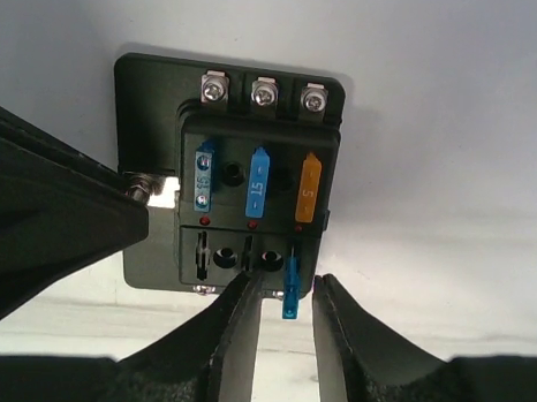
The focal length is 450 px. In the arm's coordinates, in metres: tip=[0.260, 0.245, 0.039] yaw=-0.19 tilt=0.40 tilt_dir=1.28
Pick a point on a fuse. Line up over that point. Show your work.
Fuse: pixel (312, 166)
Where the gripper would land: (277, 274)
Gap right in the image ≈ 0.011 m
Gap up in the image ≈ 0.040 m
Image right, in the arm's axes = (cos(yaw), sin(yaw)) = (cos(-0.19), sin(-0.19)) = (0.982, -0.189)
Image up, in the arm's axes = (-sin(yaw), cos(yaw)) = (0.189, 0.982)
Move = gap right × image right + gap up × image up = 0.011 × (0.982, -0.189) + 0.040 × (0.189, 0.982) = (0.018, 0.037) m
New position = tip + move = (0.260, 0.245) + (0.018, 0.037) = (0.278, 0.282) m
Length of the move = √(0.018² + 0.037²) = 0.041 m
Lined up already (within 0.02 m)? 0.041 ≥ 0.02, so no
